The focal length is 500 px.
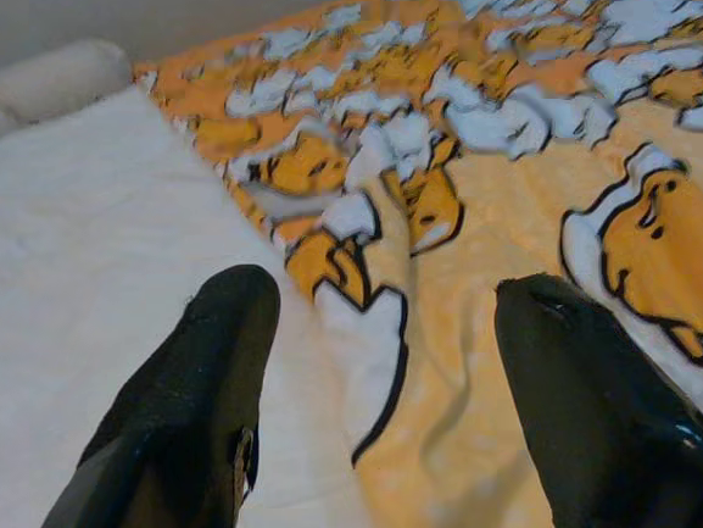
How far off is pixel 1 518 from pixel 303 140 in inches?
17.63

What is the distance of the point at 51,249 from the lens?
0.561 metres

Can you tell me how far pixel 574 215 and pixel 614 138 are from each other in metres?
0.131

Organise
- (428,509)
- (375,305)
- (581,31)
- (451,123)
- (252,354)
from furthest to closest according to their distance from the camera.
(581,31) > (451,123) > (375,305) > (428,509) > (252,354)

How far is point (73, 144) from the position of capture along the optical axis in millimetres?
822

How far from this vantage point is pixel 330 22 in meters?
1.055

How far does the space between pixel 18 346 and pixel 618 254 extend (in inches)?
19.71

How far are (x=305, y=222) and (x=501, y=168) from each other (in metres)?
0.194

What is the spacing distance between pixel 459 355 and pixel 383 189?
15.8 cm

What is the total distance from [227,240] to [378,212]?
18.8 cm

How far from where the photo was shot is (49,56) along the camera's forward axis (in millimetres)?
989

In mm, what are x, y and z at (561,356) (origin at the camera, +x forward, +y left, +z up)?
(76, -32, -14)

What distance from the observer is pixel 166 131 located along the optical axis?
774 mm

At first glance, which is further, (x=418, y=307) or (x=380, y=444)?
(x=418, y=307)

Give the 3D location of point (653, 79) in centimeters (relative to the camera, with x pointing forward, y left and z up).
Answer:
(53.9, -33.2, 20.2)

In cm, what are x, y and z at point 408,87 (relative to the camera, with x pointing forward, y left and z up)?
(67.5, -7.9, 24.2)

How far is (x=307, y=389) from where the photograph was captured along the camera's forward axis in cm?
34.1

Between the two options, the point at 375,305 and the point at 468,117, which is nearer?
the point at 375,305

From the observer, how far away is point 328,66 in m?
0.825

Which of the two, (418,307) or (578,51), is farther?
(578,51)

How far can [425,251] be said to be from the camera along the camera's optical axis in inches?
15.70

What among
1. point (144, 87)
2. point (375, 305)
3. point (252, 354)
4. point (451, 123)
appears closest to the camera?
point (252, 354)

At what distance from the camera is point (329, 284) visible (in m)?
0.328
